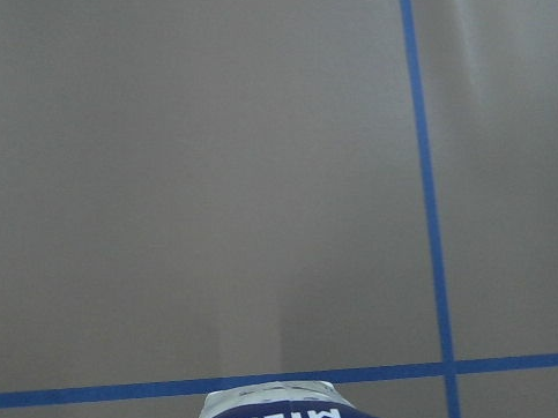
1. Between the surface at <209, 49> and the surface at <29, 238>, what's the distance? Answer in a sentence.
The segment joining the surface at <209, 49> and the surface at <29, 238> has a length of 8.1 in.
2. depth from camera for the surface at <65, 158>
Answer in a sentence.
From where the picture was taken, the surface at <65, 158> is about 15.8 in away.
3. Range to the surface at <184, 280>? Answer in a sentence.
Along the camera's viewing axis, the surface at <184, 280> is 15.6 in out.
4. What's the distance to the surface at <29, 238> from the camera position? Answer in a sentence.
Judging by eye, the surface at <29, 238> is 15.1 in from the camera.
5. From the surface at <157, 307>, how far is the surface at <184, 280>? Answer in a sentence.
The Euclidean distance from the surface at <157, 307> to the surface at <184, 280> measures 1.1 in.
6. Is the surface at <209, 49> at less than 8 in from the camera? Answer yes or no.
No
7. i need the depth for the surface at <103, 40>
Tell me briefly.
The surface at <103, 40> sits 16.9 in from the camera.
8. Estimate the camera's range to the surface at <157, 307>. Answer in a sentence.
The surface at <157, 307> has a depth from the camera of 15.3 in.
